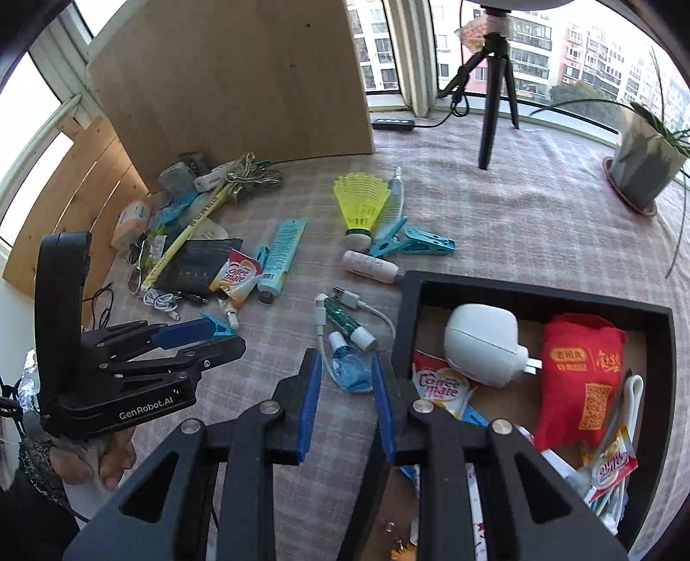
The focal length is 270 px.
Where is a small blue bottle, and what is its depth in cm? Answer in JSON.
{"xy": [350, 369], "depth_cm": 21.5}
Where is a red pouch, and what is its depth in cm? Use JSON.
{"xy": [569, 359], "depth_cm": 14.4}
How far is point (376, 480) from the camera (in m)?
0.144
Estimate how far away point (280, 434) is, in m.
0.069
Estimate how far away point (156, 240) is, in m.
0.356
